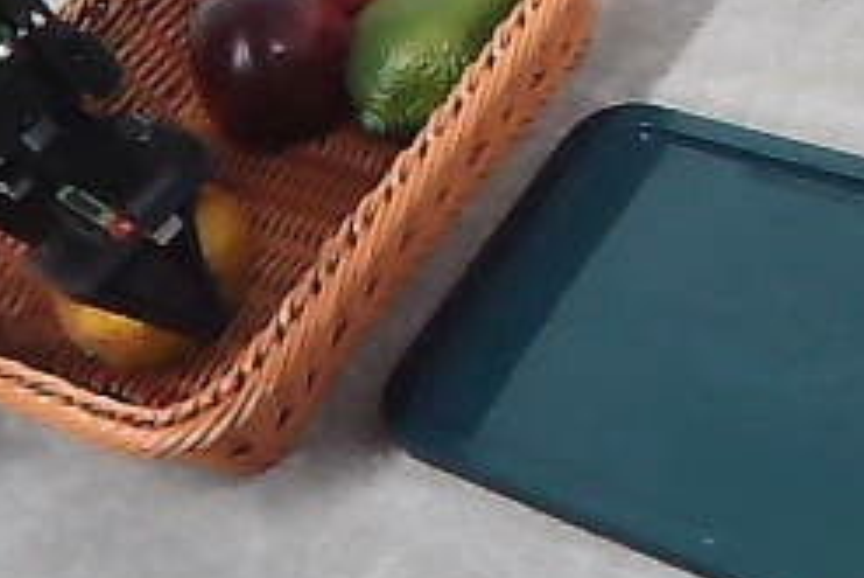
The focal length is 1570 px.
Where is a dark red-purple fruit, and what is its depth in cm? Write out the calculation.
Pixel: (271, 54)
Opposite edges: (194, 63), (344, 63)
Size in the image = 344 - 194 = 150 px
Real size ≈ 5.3 cm
Depth = focal length · real size / size in the image = 1570 · 5.3 / 150 = 55.5 cm
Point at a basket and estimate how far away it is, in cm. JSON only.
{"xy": [425, 194], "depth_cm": 50.7}
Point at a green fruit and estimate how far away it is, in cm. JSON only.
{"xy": [428, 29], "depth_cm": 54.3}
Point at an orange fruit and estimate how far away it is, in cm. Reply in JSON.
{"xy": [113, 320], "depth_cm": 51.8}
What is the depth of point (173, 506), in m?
0.520
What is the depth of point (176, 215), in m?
0.497
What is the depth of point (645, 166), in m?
0.555
